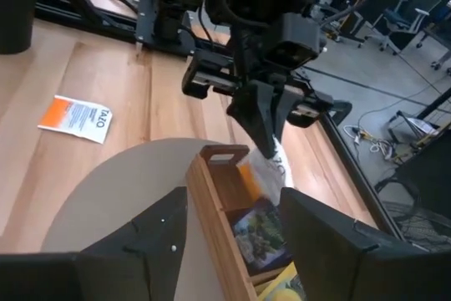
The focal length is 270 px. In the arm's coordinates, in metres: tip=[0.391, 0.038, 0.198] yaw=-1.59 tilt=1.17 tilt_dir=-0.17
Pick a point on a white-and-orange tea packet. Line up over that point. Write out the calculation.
White-and-orange tea packet: pixel (270, 165)
Spot straight below the gripper: below the image
Error right in the image ≈ 0.088 m
Error up in the image ≈ 0.125 m
Image right, in the arm's axes = (cos(yaw), sin(yaw)) = (cos(-1.59), sin(-1.59)) = (-0.019, -1.000)
Image up, in the arm's axes = (-sin(yaw), cos(yaw)) = (1.000, -0.019)
Move = error right × image right + error up × image up = 0.088 × (-0.019, -1.000) + 0.125 × (1.000, -0.019) = (0.123, -0.090) m
Target = tip + move = (0.391, 0.038) + (0.123, -0.090) = (0.514, -0.052) m
Length of the move = √(0.123² + (-0.090)²) = 0.152 m
Lined up before the move (within 0.02 m)? 0.152 ≥ 0.02, so no
